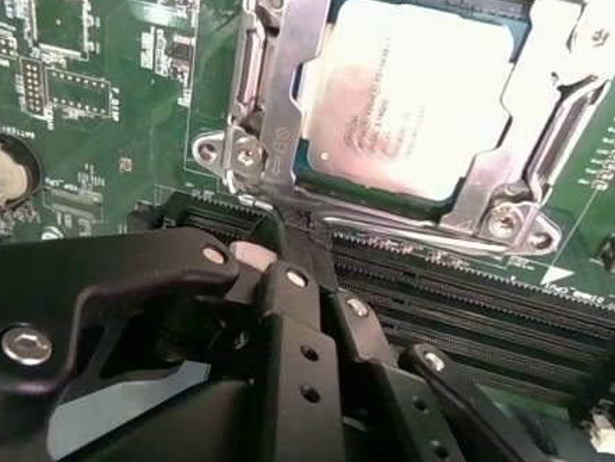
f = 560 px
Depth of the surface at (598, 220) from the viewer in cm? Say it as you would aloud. Fifteen centimetres.
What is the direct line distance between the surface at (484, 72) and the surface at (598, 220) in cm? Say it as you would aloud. Five centimetres.
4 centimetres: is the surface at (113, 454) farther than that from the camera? Yes.
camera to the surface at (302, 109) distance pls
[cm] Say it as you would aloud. Fourteen centimetres.
